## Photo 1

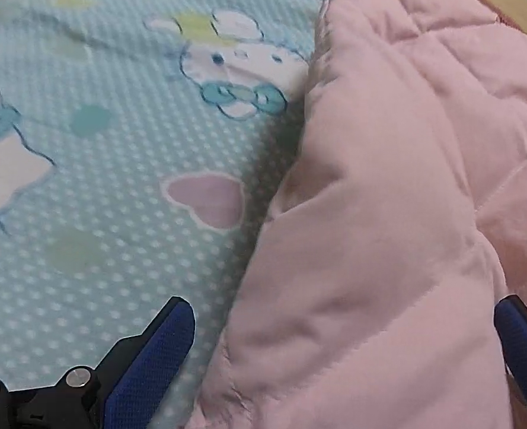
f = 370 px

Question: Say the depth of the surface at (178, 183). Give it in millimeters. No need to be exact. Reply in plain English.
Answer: Looks like 157 mm.

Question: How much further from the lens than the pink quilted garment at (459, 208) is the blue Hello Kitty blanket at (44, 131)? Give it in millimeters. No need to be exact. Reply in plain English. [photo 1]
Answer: Around 58 mm deeper.

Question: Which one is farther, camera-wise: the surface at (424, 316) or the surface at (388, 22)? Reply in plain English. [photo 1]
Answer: That's the surface at (388, 22).

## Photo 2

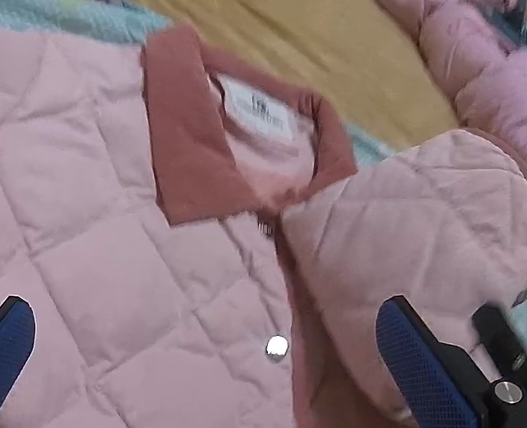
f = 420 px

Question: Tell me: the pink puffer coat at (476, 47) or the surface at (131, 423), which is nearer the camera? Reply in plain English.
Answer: Going with the surface at (131, 423).

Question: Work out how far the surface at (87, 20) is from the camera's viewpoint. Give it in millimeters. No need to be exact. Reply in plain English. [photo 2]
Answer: Roughly 312 mm from the viewpoint.

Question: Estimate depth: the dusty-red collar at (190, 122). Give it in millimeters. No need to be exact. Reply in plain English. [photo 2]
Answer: The depth is 287 mm.

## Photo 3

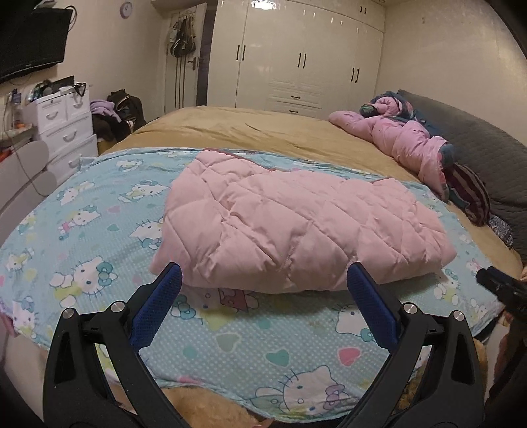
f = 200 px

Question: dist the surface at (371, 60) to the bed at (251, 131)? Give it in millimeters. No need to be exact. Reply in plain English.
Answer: They're about 2629 mm apart.

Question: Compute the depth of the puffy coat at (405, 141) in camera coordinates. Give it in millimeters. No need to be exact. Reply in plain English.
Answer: The depth is 900 mm.

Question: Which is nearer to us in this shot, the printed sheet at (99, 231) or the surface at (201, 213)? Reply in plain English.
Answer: The surface at (201, 213) is nearer.

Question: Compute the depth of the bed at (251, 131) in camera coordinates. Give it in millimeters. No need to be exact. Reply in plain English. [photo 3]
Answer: Roughly 942 mm from the viewpoint.

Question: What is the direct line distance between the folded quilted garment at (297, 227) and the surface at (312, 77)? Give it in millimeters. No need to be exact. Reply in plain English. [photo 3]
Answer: Around 2740 mm.

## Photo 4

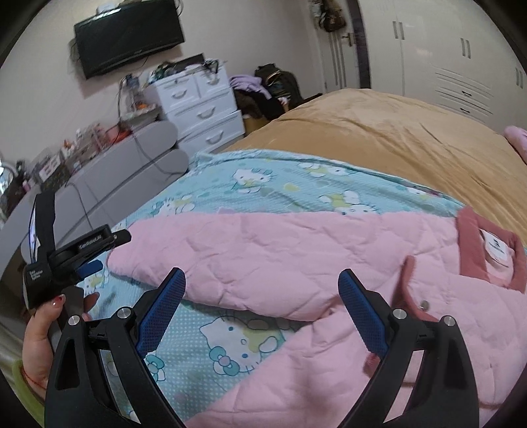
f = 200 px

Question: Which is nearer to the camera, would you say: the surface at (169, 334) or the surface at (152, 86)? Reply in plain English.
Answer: The surface at (169, 334) is in front.

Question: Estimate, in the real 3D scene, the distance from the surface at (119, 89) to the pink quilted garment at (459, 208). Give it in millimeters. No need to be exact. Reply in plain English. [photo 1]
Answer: My estimate is 168 mm.

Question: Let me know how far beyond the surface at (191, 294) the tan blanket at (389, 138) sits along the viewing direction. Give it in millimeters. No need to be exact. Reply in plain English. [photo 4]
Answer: Roughly 267 mm farther from the camera.

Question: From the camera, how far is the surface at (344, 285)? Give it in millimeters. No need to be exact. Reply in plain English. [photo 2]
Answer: It's about 268 mm away.

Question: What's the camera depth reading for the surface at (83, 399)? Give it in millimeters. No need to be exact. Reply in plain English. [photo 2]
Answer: Maybe 171 mm.

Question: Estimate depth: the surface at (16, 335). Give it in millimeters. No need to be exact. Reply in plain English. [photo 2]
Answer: Close to 93 mm.

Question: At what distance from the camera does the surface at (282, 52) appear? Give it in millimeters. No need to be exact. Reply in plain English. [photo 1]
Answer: Close to 228 mm.

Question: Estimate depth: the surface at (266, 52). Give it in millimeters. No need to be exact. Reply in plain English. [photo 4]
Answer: It's 1713 mm away.

